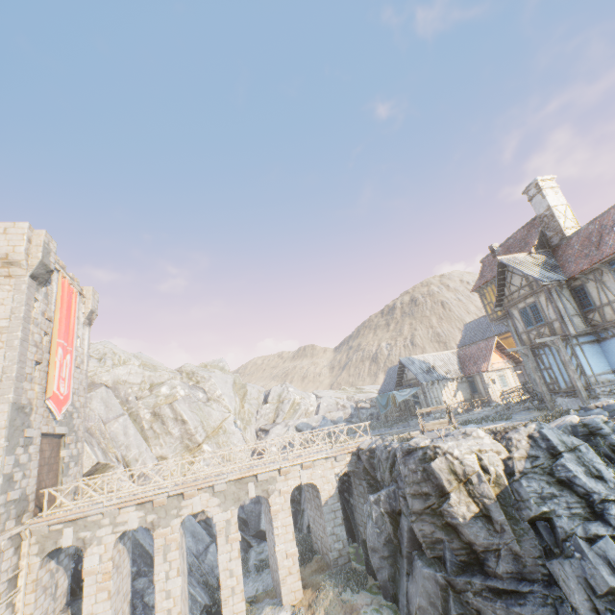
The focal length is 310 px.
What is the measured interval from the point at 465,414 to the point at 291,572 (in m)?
17.7

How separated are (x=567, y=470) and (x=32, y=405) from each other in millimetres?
23683

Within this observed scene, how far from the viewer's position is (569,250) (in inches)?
742

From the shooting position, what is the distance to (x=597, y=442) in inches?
459

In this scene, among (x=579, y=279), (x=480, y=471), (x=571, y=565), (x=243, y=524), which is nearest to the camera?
(x=571, y=565)

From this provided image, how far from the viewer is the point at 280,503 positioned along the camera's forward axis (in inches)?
696

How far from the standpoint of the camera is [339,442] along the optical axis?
20453 mm

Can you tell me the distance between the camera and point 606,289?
1588cm

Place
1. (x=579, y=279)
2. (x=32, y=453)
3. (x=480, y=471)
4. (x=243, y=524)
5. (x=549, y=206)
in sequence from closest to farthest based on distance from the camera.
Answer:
1. (x=480, y=471)
2. (x=32, y=453)
3. (x=579, y=279)
4. (x=549, y=206)
5. (x=243, y=524)

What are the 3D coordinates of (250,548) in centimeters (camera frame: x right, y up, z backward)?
(-480, -2019, -2580)

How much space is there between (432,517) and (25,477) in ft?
61.8

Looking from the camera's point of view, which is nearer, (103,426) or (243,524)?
(103,426)

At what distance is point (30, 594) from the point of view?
1378 cm

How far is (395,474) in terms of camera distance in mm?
15461

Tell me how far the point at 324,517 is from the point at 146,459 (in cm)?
1807

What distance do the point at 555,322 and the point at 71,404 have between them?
30.4 m

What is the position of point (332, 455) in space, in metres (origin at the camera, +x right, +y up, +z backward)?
(1.53, -9.29, -19.23)

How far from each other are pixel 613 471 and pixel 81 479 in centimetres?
2610

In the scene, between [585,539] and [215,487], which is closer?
[585,539]

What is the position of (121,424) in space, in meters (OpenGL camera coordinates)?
(-16.56, -10.40, -27.39)

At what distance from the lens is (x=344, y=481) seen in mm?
21859

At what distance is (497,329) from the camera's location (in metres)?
34.4

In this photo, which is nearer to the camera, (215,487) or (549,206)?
(215,487)
